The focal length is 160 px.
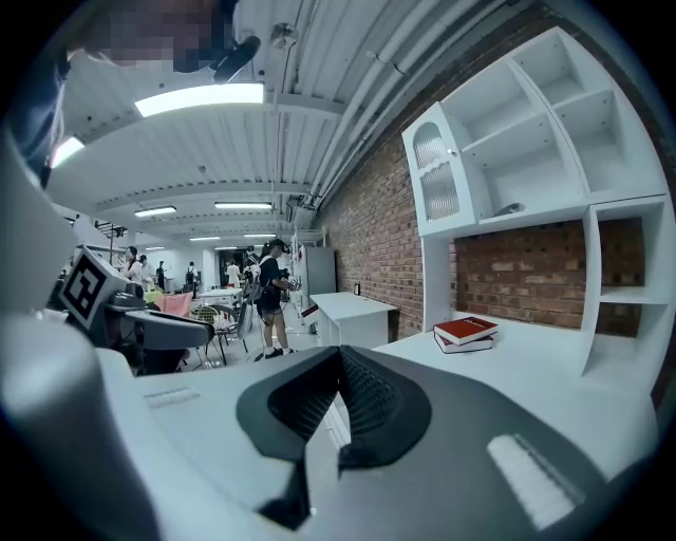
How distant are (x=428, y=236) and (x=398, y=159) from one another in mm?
918

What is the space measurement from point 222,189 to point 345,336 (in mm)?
3120

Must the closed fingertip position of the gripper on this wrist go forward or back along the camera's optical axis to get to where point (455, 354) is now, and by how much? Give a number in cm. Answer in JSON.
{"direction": "forward", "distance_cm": 39.2}

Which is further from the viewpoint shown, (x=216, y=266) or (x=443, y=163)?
(x=216, y=266)

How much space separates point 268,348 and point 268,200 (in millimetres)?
2920

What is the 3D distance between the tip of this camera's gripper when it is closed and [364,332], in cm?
124.7

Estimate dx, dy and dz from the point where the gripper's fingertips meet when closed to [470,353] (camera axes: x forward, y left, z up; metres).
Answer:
(0.369, -0.514, -0.296)

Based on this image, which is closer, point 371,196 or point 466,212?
point 466,212

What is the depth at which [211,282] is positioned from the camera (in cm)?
344.3

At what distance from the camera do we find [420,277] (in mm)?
1117

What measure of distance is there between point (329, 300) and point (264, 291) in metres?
0.71

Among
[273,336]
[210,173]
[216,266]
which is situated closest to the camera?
[273,336]

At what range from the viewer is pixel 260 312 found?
161.9 cm

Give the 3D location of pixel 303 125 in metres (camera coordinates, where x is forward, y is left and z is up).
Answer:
(1.481, 0.433, 1.616)

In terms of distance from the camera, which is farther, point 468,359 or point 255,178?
point 255,178

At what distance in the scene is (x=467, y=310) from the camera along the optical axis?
77.3 cm

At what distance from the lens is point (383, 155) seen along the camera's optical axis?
4.514ft

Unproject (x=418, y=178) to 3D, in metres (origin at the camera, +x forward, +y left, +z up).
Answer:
(0.704, -0.393, 0.437)

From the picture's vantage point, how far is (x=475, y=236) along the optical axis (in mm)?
715

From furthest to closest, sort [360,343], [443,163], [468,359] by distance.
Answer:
[360,343], [443,163], [468,359]

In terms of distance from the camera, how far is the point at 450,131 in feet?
1.58

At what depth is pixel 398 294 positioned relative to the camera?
1350 mm

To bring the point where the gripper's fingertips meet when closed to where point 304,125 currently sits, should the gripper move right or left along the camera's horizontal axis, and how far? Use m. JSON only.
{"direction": "left", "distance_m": 0.414}

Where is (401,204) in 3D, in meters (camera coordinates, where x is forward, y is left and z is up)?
(1.245, -0.509, 0.503)

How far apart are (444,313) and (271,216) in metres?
4.11

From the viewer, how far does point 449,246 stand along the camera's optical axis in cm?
88.2

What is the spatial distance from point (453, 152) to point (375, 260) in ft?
4.08
